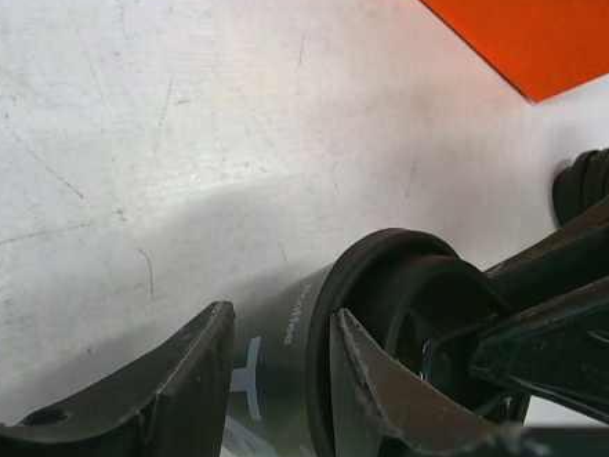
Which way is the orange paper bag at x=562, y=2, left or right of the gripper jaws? right
